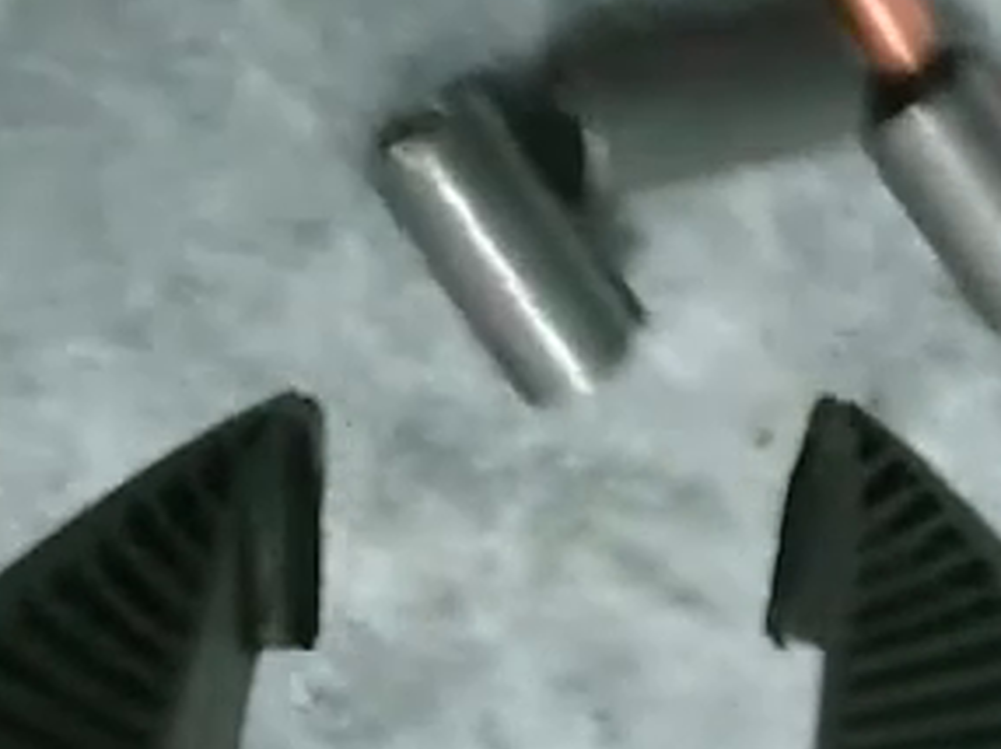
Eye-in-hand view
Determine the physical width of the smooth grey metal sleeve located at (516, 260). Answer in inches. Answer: In reality, the smooth grey metal sleeve located at (516, 260) is 0.6 in wide.
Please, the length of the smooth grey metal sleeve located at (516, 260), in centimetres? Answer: The object referred to as the smooth grey metal sleeve located at (516, 260) is roughly 3.6 cm long.
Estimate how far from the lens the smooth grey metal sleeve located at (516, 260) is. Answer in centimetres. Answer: The camera sees the smooth grey metal sleeve located at (516, 260) at a depth of 17.2 cm.
